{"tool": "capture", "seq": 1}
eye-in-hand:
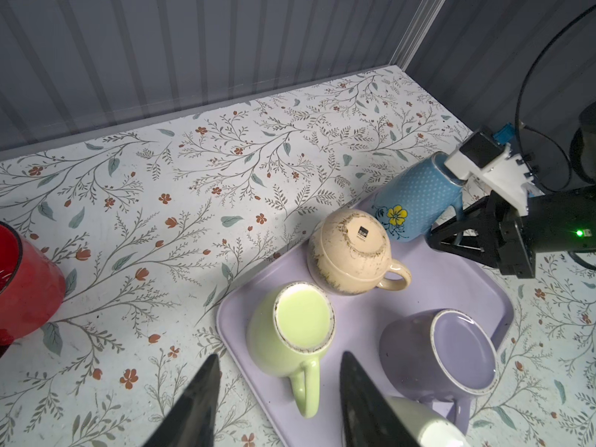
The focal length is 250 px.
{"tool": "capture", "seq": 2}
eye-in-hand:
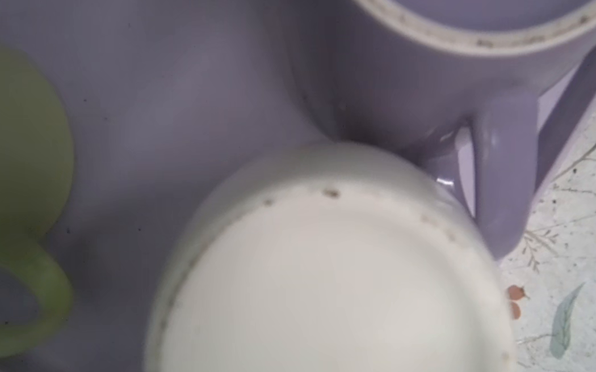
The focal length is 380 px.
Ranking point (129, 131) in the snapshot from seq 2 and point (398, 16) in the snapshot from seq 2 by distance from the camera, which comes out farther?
point (129, 131) in the snapshot from seq 2
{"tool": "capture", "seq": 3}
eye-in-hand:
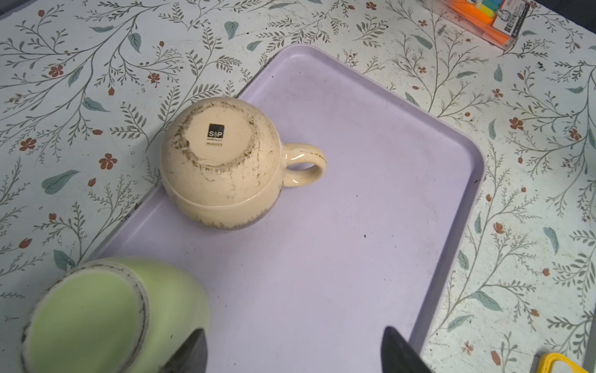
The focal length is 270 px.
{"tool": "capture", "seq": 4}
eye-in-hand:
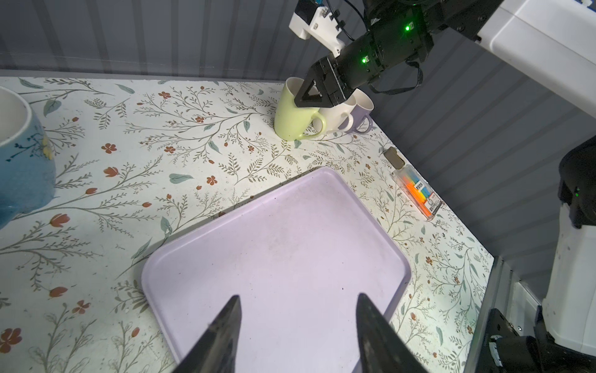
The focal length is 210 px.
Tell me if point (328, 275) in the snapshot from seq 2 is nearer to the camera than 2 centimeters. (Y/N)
N
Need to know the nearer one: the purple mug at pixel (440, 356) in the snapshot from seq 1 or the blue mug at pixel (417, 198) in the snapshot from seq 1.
the purple mug
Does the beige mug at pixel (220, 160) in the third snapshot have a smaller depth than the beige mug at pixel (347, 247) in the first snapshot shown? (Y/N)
Y
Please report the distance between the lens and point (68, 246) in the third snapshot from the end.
around 16.1 centimeters
